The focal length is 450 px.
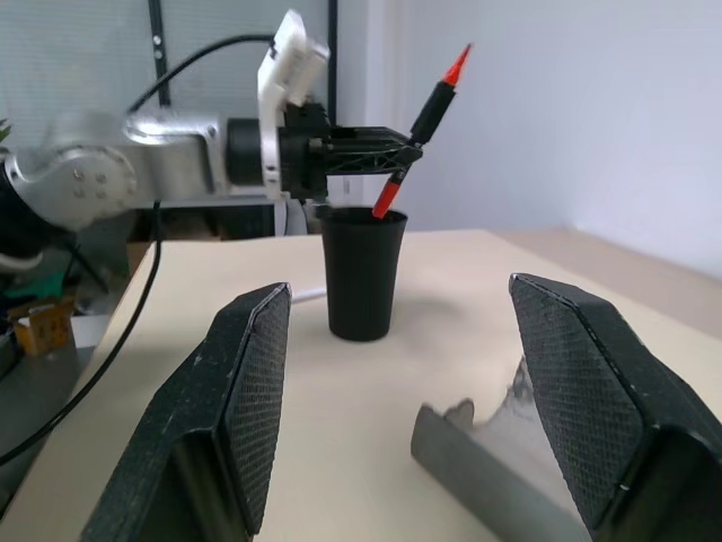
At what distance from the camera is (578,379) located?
0.073 m

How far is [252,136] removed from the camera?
0.977 ft

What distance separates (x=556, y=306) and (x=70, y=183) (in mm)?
293

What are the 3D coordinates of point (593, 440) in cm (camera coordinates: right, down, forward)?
(3.6, 2.7, 6.8)

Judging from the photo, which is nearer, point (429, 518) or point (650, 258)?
point (429, 518)

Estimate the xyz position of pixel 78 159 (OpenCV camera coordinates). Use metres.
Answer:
(-0.169, -0.065, 0.267)

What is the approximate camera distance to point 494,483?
234 mm

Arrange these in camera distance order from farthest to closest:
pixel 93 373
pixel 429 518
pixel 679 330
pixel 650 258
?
pixel 650 258 > pixel 679 330 > pixel 93 373 > pixel 429 518

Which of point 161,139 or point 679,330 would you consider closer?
point 161,139

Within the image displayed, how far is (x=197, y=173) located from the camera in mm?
297

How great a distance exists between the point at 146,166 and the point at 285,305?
235mm

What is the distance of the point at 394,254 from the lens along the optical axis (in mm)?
404

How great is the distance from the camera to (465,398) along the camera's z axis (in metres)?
0.339

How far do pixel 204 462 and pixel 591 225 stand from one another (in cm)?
92.3

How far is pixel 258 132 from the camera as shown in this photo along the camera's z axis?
29.9 centimetres

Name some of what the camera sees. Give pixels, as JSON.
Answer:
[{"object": "black cup", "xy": [361, 274]}]

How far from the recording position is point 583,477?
7.1cm

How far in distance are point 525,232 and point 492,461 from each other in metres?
0.679
